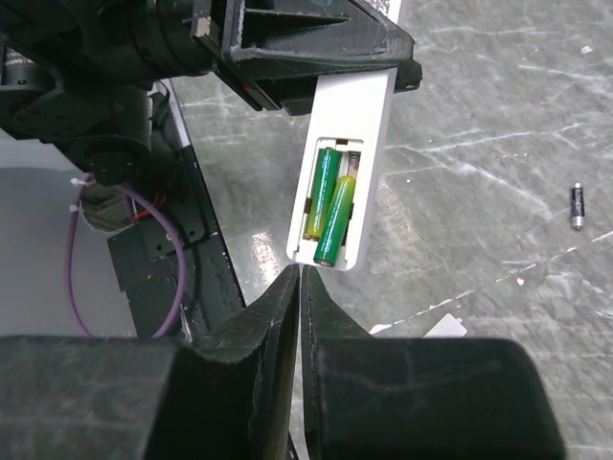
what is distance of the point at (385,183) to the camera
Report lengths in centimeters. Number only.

39.5

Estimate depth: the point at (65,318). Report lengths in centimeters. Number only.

41.5

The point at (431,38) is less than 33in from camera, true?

Yes

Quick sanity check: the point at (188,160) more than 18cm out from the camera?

Yes

